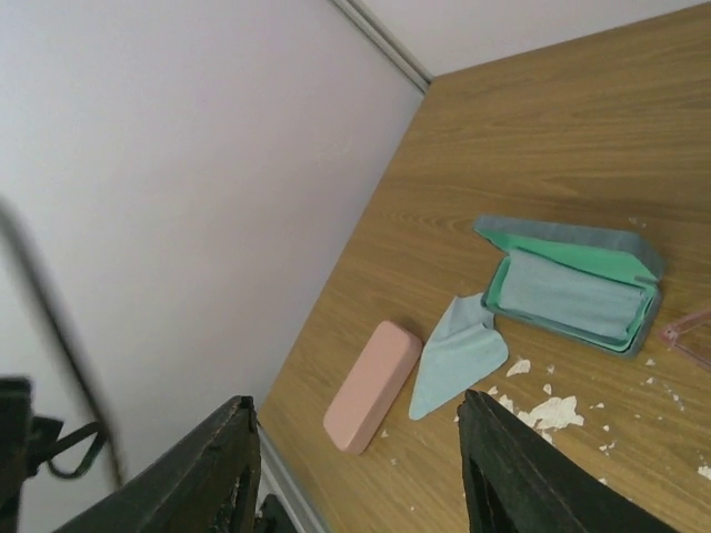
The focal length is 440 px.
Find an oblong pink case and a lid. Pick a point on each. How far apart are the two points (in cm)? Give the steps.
Oblong pink case: pixel (386, 361), depth: about 52.8 cm
Lid: pixel (613, 254), depth: about 33.2 cm
Gap in the image plane: about 20.4 cm
Depth gap = 52.8 - 33.2 = 19.6 cm
Distance = sqrt(gap in the image plane^2 + depth gap^2) = sqrt(20.4^2 + 19.6^2) = 28.3 cm
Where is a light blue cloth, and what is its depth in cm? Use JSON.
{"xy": [464, 349], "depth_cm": 47.6}
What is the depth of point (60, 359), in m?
0.640
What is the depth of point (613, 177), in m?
0.441
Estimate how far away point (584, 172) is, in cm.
47.0
